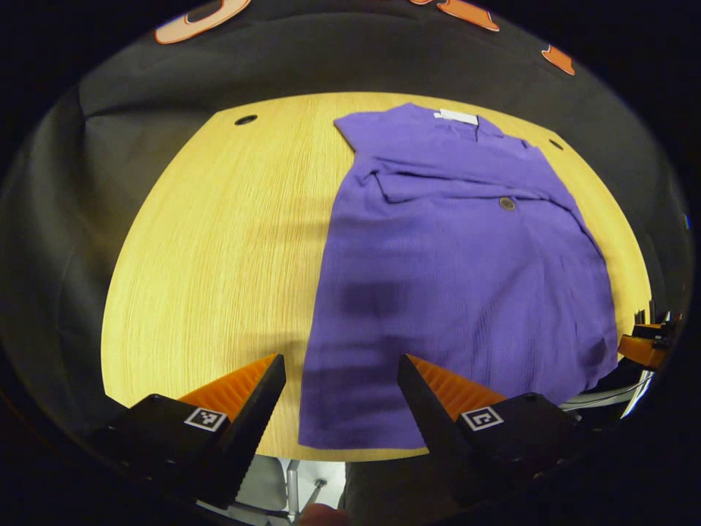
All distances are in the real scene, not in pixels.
From point x=280, y=159, how far is point x=340, y=356? Answer: 33.4 centimetres
How far is point x=319, y=375 from where the picture was taken? Answer: 18.9 centimetres
Which has more distance from the camera: point x=261, y=363 or point x=526, y=312? Answer: point x=526, y=312
I want to know how far point x=526, y=312 is from point x=282, y=370. Answer: 25.2 centimetres
Calculate the distance from point x=261, y=363 to point x=483, y=410. Answer: 12.5 centimetres
which is nearer, point x=340, y=356 or point x=280, y=159 Answer: point x=340, y=356
